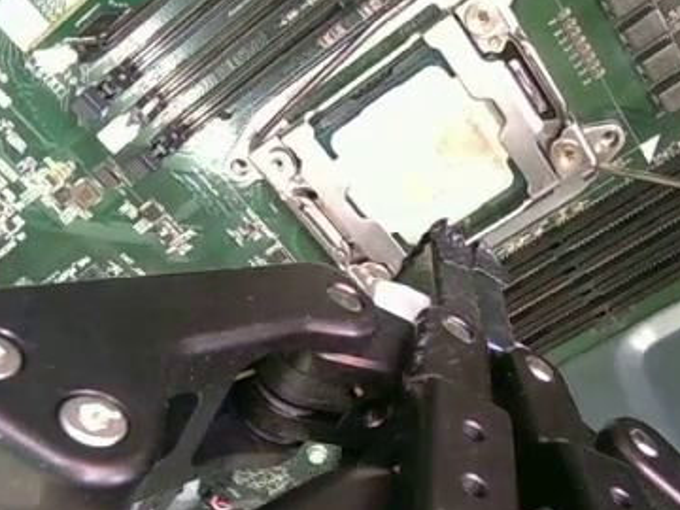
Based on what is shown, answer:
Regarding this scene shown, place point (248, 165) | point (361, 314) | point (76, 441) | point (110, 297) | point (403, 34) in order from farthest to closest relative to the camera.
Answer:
point (248, 165) > point (403, 34) > point (361, 314) > point (110, 297) > point (76, 441)

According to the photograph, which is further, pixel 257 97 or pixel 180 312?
pixel 257 97

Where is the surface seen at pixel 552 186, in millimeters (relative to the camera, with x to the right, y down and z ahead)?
(62, -20, 218)

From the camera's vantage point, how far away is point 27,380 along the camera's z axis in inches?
2.79

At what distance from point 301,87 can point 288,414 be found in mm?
130

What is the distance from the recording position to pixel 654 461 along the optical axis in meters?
0.107

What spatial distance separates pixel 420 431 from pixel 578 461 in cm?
2.3

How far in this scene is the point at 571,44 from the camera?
0.206 meters

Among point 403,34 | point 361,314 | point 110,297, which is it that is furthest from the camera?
point 403,34

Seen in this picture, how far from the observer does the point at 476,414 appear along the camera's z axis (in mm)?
93

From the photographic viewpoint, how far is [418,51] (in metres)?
0.207

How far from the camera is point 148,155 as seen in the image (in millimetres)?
212

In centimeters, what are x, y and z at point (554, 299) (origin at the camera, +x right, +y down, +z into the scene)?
(7.0, 1.4, 24.0)

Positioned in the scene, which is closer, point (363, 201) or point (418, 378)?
point (418, 378)

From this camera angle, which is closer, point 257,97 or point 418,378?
point 418,378

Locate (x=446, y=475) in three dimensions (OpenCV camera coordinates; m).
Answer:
(0.011, 0.024, 0.079)

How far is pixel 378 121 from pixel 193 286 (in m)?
0.125

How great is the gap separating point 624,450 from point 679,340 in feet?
0.466

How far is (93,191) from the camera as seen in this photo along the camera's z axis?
23.5 centimetres

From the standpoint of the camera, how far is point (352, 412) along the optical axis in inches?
4.39

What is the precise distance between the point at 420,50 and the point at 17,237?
0.139 m

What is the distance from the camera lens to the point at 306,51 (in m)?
0.212

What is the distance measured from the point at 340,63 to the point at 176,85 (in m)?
0.046
